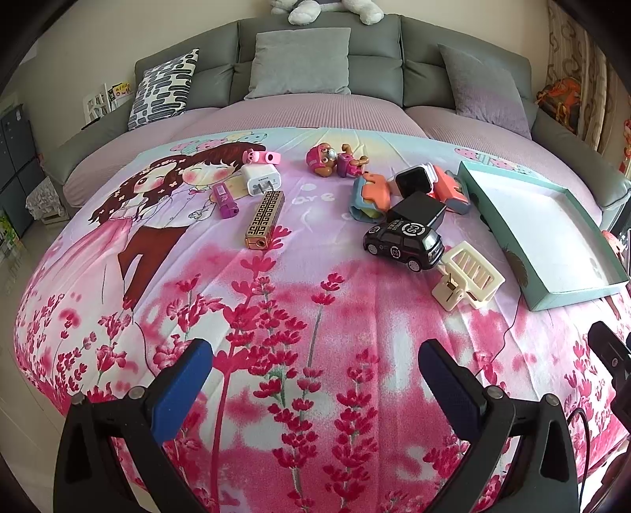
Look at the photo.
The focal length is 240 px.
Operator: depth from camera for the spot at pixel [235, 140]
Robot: 0.400 meters
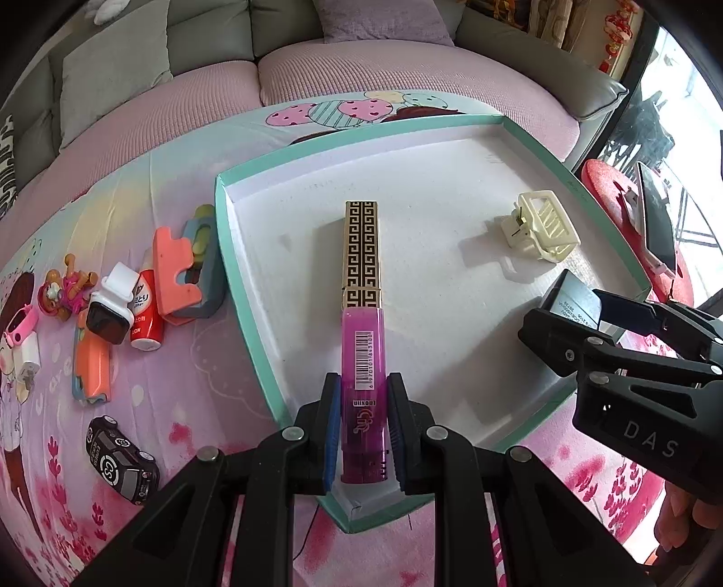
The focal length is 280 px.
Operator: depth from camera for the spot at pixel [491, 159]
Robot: 0.217 meters
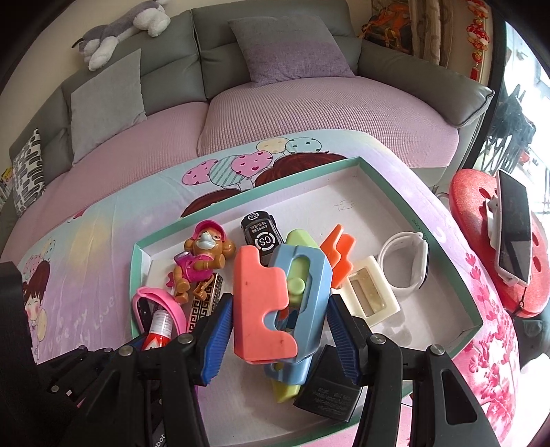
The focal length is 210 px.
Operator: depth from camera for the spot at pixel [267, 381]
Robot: 0.144 meters
